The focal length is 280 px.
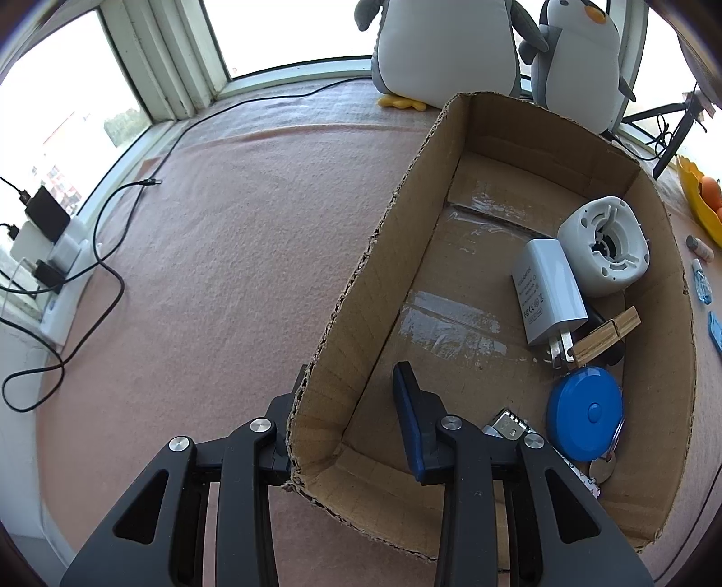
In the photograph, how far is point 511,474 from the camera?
62mm

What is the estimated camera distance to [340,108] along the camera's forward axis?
0.903 ft

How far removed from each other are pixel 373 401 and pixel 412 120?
0.27 metres

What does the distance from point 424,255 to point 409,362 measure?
0.216 ft

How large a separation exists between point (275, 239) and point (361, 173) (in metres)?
0.09

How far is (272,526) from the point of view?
4.15 inches

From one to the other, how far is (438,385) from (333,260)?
0.10 metres

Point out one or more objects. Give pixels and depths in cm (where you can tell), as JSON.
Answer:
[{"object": "wooden clothespin", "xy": [607, 337]}, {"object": "blue tape measure", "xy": [585, 416]}, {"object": "cardboard box", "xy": [451, 136], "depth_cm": 15.7}, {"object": "white charger", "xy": [548, 298], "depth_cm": 10.7}]

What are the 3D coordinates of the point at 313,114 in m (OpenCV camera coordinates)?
(-0.051, -0.219, 0.273)

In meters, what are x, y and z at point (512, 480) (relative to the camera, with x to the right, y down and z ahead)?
(0.047, 0.054, 0.060)

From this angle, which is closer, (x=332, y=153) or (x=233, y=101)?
(x=332, y=153)

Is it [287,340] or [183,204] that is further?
[183,204]

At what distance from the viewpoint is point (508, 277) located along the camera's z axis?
0.15 m

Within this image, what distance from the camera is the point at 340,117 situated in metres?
0.26

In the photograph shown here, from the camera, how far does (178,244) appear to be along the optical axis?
0.651 ft

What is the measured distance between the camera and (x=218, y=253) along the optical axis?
0.612ft

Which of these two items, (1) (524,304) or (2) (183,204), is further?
(2) (183,204)

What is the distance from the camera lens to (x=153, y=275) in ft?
0.61
